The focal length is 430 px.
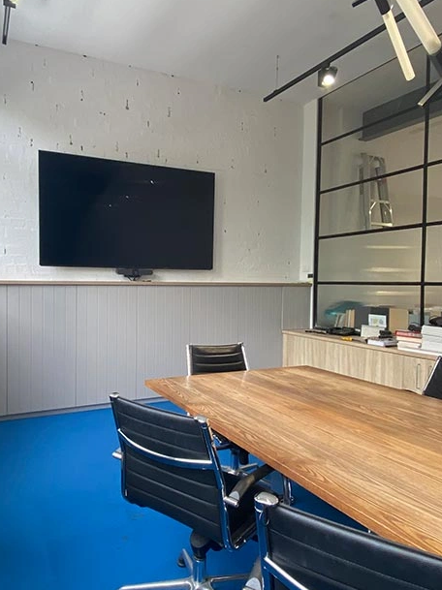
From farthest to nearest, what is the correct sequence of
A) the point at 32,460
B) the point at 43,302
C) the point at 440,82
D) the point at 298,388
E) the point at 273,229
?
the point at 273,229
the point at 43,302
the point at 32,460
the point at 298,388
the point at 440,82

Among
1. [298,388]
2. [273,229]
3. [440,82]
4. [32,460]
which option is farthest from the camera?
[273,229]

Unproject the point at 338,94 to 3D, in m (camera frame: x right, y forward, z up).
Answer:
(1.29, 5.06, 2.27)

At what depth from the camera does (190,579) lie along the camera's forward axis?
1640 mm

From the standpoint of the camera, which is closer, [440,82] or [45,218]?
[440,82]

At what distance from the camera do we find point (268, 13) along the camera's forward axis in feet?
11.7

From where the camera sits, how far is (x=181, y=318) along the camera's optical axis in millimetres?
4658

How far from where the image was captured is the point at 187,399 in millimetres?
2059

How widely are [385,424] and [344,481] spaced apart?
0.63 meters

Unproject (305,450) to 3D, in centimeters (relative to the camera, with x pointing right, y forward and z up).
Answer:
(27, 146, -52)

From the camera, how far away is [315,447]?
1.50 m

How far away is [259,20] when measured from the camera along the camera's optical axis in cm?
368

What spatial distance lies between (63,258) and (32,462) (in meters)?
1.97

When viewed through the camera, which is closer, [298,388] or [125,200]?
[298,388]

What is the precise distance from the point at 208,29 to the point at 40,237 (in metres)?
2.41

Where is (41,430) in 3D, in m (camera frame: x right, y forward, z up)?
(-1.57, 3.50, -1.18)

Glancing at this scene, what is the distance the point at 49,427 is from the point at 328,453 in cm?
292

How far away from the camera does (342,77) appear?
4808 mm

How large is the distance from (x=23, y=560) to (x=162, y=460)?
1096 millimetres

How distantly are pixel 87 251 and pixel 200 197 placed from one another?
4.66 feet

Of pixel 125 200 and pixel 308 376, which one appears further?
pixel 125 200

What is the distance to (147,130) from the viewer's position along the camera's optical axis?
4.50m

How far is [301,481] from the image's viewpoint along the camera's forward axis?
4.10ft
